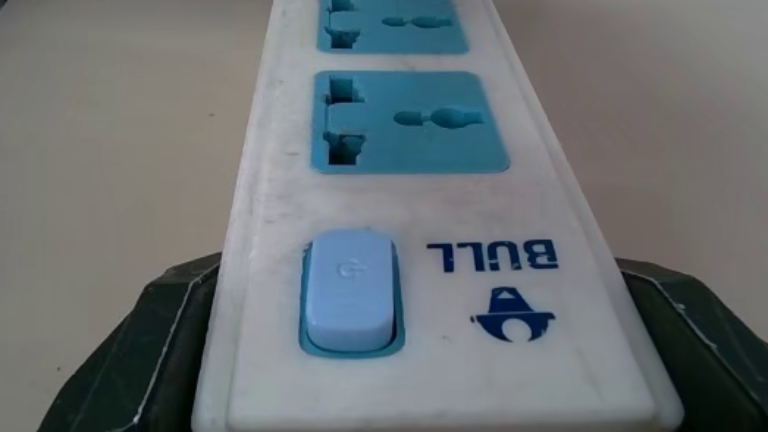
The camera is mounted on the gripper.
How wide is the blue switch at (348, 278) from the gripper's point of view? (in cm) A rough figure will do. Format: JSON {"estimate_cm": 1}
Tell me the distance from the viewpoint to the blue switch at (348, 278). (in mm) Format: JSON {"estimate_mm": 69}
